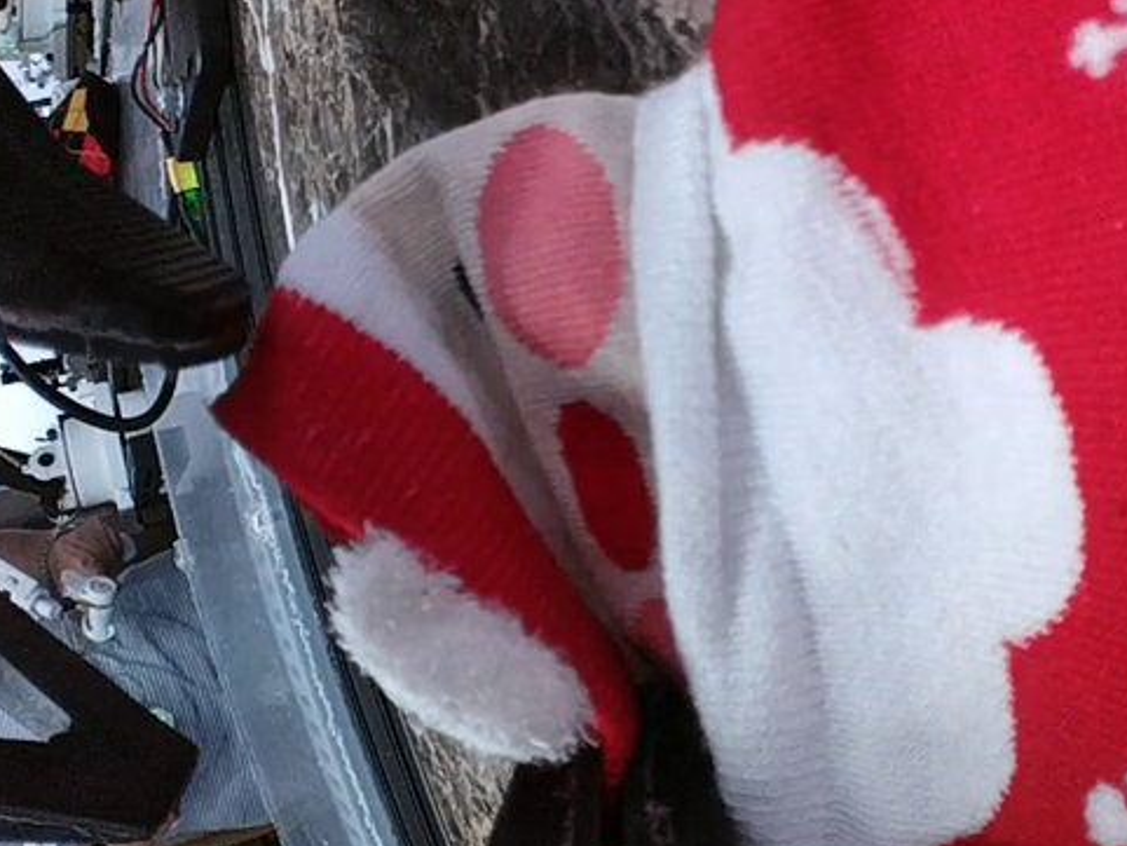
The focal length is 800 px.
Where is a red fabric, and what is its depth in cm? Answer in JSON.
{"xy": [364, 439], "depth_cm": 6.6}
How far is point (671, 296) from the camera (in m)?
0.06
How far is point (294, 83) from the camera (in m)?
0.15
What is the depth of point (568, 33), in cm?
7.9
